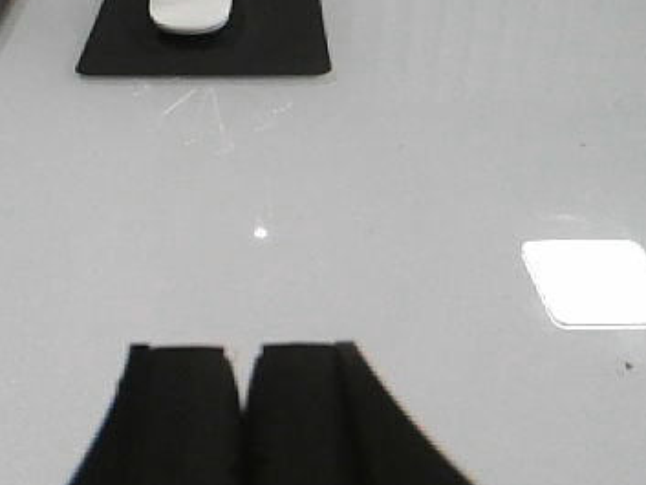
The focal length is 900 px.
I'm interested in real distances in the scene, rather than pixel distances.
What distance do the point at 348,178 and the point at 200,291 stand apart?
11.7 centimetres

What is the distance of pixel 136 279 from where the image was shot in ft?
1.28

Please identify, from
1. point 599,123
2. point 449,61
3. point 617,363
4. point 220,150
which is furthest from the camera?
point 449,61

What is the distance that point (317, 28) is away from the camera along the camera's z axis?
0.62 m

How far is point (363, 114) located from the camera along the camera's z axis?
526mm

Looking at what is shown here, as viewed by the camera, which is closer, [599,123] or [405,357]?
[405,357]

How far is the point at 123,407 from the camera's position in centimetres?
9.9

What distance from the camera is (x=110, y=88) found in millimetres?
541

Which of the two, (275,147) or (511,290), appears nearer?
(511,290)

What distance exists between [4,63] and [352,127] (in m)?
0.24

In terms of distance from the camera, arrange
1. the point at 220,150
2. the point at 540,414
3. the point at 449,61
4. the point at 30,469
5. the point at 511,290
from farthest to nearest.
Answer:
1. the point at 449,61
2. the point at 220,150
3. the point at 511,290
4. the point at 540,414
5. the point at 30,469

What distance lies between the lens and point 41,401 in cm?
32.9

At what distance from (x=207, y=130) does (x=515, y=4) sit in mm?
296

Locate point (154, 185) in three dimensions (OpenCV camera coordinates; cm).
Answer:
(-8.6, -2.9, 45.3)

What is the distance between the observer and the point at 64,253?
0.40m

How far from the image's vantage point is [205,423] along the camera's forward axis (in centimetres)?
9.8

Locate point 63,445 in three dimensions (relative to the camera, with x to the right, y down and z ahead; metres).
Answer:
(-0.090, 0.071, 0.314)

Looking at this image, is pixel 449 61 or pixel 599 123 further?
pixel 449 61

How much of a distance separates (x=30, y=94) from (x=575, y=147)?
31.8cm

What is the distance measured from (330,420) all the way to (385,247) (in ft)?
1.04

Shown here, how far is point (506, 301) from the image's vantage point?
0.39 metres

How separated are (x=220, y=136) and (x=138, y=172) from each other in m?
0.06

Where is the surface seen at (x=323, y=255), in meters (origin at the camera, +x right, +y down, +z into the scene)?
(0.000, 0.006, 0.412)
